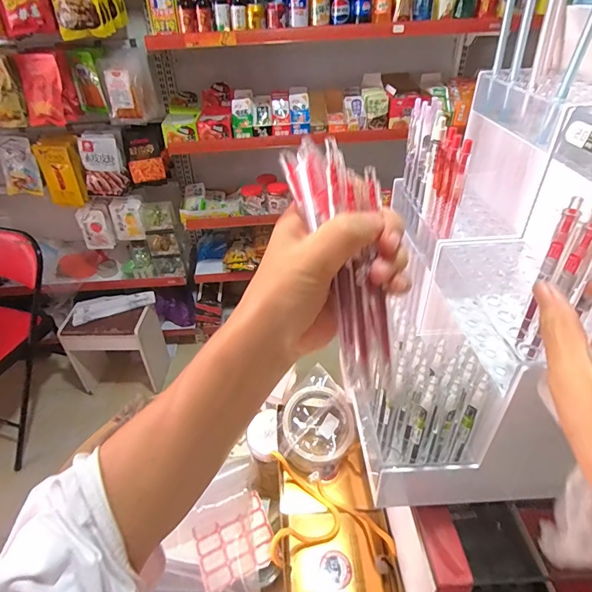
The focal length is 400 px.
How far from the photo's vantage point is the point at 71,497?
278 millimetres

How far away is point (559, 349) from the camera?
0.223m

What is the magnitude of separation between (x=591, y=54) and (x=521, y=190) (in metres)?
0.138

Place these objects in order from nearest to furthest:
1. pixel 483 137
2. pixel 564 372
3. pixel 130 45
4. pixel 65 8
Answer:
pixel 564 372
pixel 483 137
pixel 65 8
pixel 130 45

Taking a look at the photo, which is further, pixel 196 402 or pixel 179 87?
pixel 179 87

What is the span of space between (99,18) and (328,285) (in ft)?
4.494

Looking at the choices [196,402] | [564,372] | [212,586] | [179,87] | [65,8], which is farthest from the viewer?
[179,87]

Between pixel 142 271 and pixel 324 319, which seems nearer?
pixel 324 319

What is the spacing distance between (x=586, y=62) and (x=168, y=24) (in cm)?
121.8

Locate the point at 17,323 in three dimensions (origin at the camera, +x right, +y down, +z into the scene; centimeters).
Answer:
(-101.8, 9.5, 142.1)

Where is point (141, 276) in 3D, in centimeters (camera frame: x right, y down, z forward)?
(-65.9, -8.9, 166.4)

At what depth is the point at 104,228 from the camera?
155.7 cm

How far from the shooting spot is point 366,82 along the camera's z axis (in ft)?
4.518

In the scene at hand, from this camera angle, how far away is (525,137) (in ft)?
1.200

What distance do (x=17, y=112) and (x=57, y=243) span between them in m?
0.631

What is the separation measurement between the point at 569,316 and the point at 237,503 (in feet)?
2.012

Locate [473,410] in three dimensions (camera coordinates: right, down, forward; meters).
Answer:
(0.133, 0.084, 0.316)

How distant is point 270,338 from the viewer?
0.241 metres

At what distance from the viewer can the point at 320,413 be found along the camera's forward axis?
1.839 feet

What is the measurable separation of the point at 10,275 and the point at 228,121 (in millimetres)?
987

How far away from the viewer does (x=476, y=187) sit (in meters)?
0.444

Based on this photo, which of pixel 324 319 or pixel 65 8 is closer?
pixel 324 319

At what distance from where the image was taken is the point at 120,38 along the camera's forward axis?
1.315 meters
